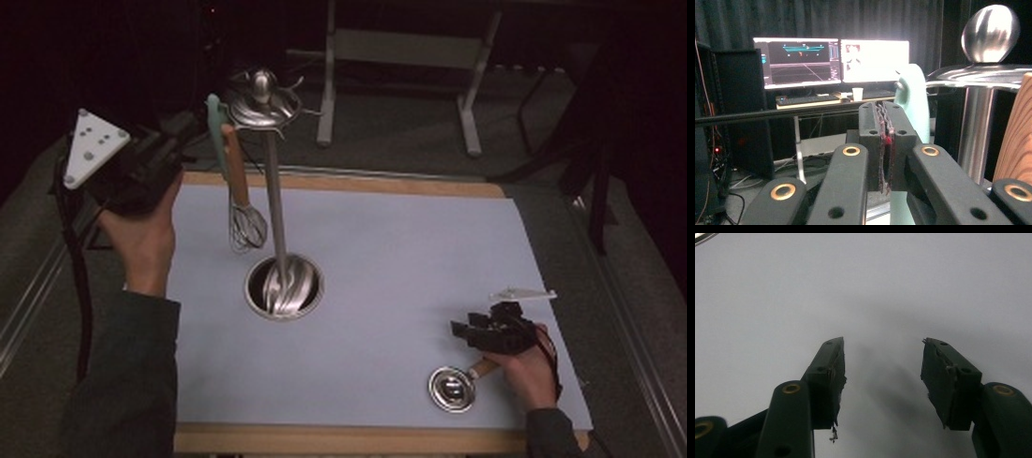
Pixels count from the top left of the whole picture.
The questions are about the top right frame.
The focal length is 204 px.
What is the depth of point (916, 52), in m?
2.305
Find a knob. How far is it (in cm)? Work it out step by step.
Position in the image: (990, 32)
Edge pixels: (972, 17), (1008, 53)
Span in pixels = √((1008 − 972)² + (53 − 17)²) = 51 px
Physical span ≈ 3.2 cm
Distance from the camera = focal length × physical span / span in pixels = 204 × 3.2 / 51 = 12.8 cm
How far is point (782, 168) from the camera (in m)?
1.973
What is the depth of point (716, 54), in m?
1.549
